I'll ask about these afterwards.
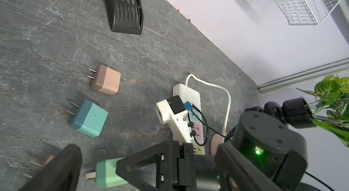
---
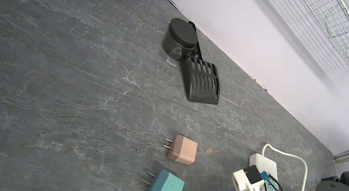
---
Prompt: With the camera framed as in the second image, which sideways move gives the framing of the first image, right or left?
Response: right

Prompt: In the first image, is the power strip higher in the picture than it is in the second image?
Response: yes

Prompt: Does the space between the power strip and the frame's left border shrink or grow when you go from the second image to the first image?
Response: shrink

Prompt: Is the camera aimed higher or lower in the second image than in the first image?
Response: higher

